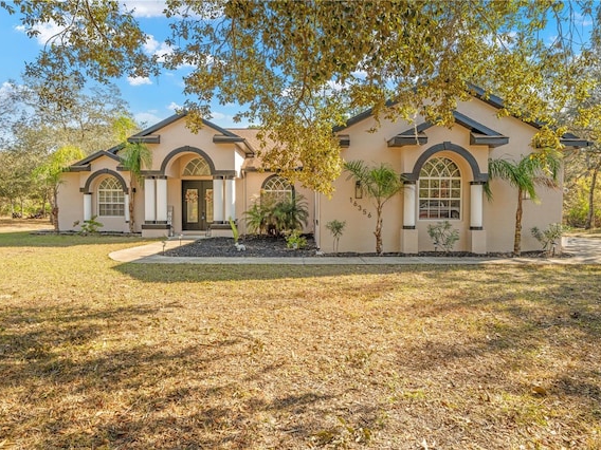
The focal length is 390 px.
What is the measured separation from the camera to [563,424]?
3158 mm

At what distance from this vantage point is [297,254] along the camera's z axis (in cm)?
1339

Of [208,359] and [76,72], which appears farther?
[76,72]

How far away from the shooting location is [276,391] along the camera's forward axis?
12.0 feet

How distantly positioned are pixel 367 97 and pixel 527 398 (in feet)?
17.6

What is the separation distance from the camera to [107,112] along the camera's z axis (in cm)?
3657

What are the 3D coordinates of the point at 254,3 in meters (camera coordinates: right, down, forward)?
(-0.65, -3.11, 5.40)

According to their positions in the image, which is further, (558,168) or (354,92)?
(558,168)

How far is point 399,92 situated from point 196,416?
21.2ft

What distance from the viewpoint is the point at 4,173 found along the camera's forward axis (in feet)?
106

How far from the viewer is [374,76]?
21.5 ft

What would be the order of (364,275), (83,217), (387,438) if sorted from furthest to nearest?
(83,217) → (364,275) → (387,438)

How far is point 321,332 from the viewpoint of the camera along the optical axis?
17.5 feet

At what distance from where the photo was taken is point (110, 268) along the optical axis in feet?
33.7

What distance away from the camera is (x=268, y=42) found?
6073 mm

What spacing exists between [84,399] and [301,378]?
2.00 metres

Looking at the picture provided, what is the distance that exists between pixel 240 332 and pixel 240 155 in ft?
51.7

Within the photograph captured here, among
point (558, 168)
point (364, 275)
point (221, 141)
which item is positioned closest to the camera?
point (364, 275)

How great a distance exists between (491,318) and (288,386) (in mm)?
3827

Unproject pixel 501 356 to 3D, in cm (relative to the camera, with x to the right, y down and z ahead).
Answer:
(235, 155, 453)

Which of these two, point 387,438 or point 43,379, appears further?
point 43,379

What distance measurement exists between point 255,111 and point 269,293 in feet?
13.0

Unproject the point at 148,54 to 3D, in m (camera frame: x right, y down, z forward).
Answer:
(-2.87, -3.22, 7.27)
